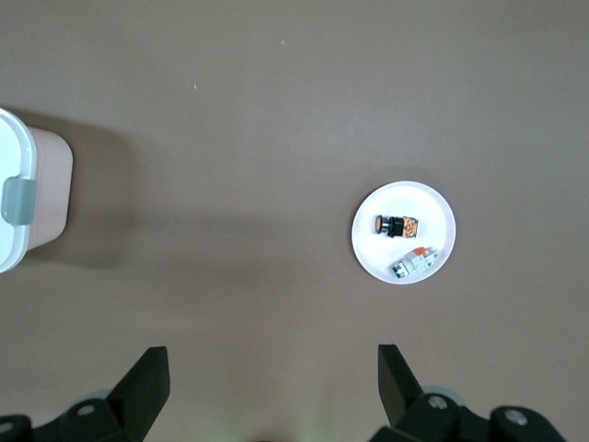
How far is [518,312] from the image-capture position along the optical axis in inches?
26.22

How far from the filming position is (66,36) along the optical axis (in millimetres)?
601

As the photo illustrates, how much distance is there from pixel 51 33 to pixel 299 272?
0.592 meters

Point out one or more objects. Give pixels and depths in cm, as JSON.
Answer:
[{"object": "plate", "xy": [433, 207], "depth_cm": 62.9}, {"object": "switch", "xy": [393, 225], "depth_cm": 61.8}]

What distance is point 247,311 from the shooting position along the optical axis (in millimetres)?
670

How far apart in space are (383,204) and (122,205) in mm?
468

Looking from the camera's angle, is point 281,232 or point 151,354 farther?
point 281,232

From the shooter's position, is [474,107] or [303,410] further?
[303,410]

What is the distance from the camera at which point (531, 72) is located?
1.981 ft

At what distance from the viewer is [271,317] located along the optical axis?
2.200ft

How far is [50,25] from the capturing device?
598 millimetres

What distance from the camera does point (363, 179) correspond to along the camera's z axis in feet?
2.077

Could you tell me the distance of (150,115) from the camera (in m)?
0.619

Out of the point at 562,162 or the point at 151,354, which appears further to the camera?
the point at 562,162

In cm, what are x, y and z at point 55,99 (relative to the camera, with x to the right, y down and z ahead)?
(-42.1, -21.4, 61.6)

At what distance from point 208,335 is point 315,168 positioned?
14.66 inches

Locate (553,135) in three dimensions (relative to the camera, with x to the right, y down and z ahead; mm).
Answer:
(451, -152, 619)

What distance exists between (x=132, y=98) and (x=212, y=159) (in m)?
0.172
